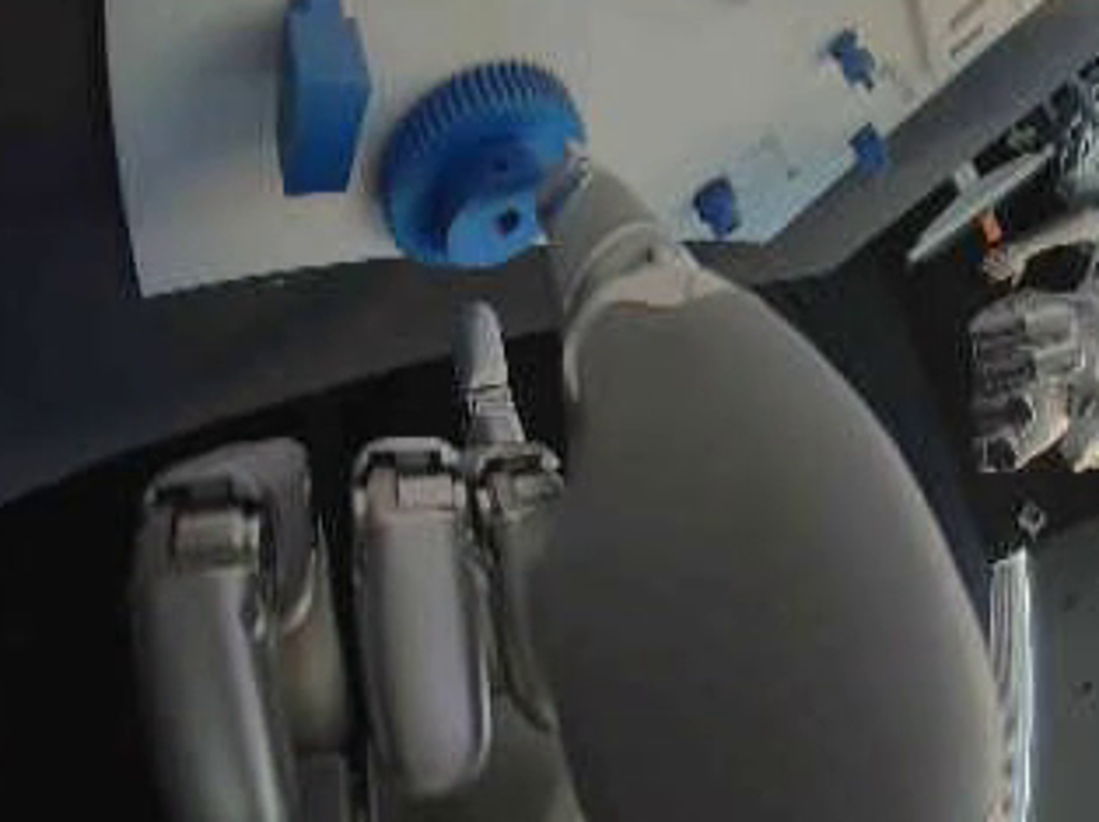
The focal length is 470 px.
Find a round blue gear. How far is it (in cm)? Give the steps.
Location: (463, 166)
Opposite edges: (427, 264), (520, 65)
Apparent size = √((520 - 427)² + (264 - 65)²) = 220 px
True size ≈ 5.5 cm
Distance from the camera = focal length · true size / apparent size = 470 · 5.5 / 220 = 11.8 cm
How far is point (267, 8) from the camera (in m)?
0.061
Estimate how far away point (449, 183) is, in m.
0.112
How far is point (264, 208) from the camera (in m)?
0.098
